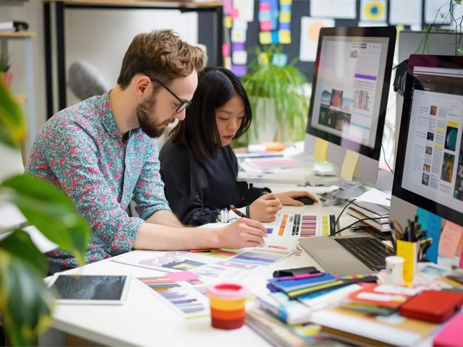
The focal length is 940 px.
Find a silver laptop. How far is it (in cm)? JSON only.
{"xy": [347, 254], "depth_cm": 276.5}
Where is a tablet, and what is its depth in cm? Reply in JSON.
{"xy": [90, 288], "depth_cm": 249.5}
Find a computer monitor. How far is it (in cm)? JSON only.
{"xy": [351, 95], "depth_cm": 336.7}
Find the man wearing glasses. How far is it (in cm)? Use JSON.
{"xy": [128, 156], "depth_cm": 314.4}
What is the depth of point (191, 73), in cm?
309.5
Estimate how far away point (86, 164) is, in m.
2.888
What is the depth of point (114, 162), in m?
3.089
